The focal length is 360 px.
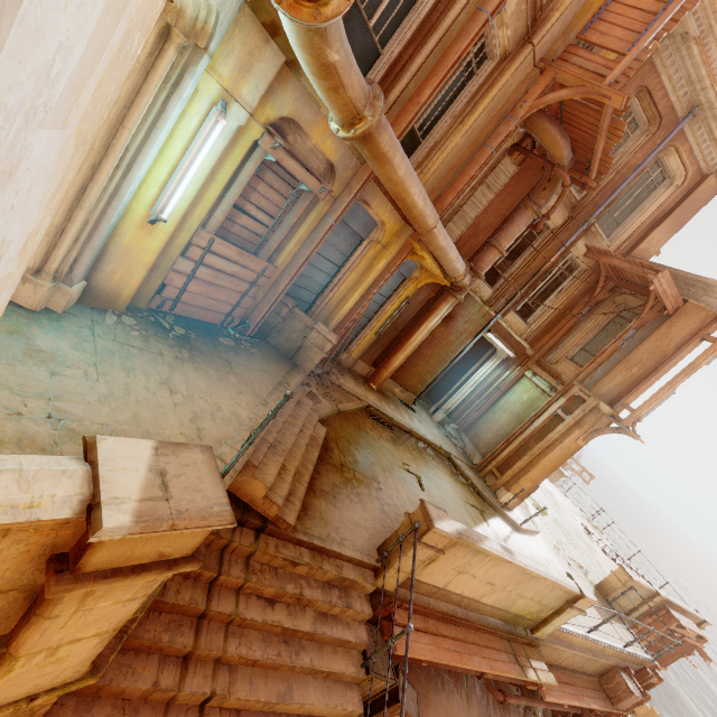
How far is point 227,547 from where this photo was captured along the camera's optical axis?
441 cm

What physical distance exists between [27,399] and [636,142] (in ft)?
51.1

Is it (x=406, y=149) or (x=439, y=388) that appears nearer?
(x=406, y=149)

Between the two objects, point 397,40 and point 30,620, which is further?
point 397,40

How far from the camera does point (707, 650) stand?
172 feet

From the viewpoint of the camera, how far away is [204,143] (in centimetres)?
411

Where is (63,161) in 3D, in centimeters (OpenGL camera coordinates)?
(-156, 104, -189)

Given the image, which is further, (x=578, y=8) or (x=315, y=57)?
(x=578, y=8)

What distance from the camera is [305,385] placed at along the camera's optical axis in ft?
28.6

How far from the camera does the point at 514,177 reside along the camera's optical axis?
1042 cm

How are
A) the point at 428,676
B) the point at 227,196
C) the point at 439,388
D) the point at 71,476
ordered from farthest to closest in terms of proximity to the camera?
the point at 439,388, the point at 428,676, the point at 227,196, the point at 71,476

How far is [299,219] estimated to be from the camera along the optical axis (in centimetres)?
641

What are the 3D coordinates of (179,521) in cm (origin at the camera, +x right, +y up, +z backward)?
(-93, -85, -186)

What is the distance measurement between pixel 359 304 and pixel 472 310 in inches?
201

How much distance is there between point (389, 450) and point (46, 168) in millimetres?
8714

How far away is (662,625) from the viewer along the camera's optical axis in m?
13.2

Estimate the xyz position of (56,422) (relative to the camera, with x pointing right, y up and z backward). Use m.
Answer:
(-2.65, -0.56, -3.14)

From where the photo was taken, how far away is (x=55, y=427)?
310 centimetres

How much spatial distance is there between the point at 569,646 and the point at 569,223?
38.8 ft

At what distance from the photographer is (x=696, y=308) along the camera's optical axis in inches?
416

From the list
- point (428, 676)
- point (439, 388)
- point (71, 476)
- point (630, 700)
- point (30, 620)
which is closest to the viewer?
point (71, 476)

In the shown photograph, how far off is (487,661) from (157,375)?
741cm

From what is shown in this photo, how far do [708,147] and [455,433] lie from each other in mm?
12362
